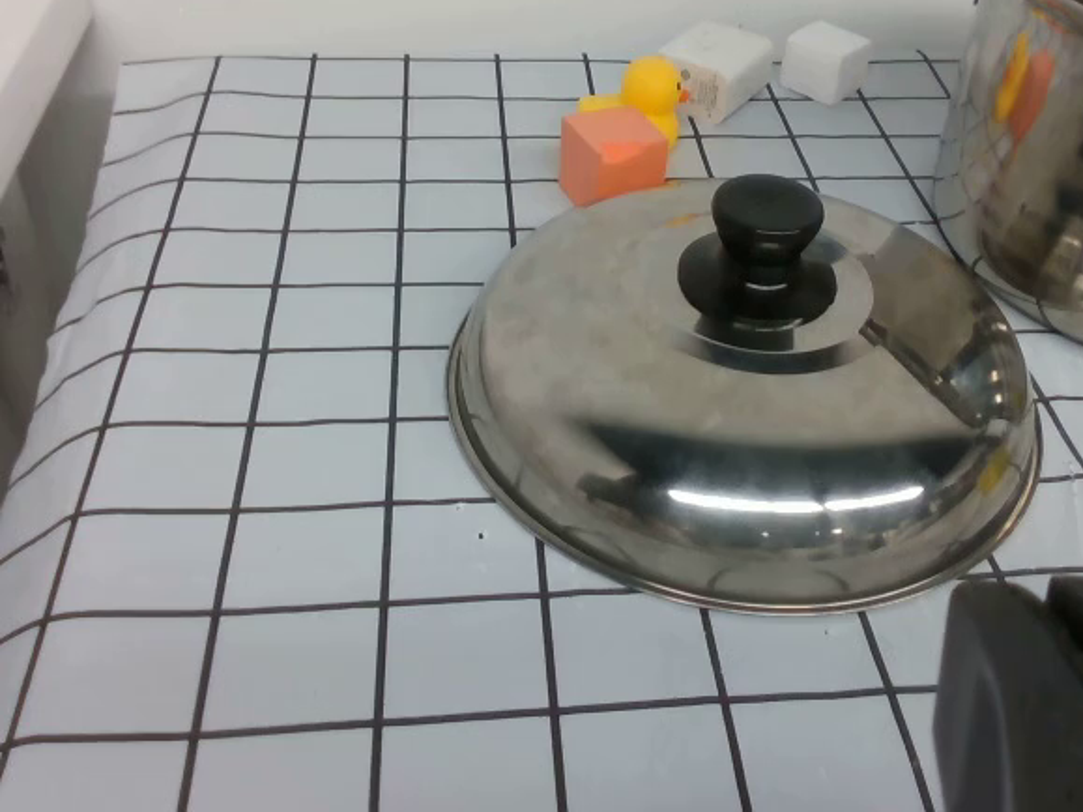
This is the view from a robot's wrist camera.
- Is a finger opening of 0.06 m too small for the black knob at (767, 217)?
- No.
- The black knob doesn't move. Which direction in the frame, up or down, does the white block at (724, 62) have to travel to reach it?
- Down.
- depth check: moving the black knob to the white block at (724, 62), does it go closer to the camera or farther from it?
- Farther.
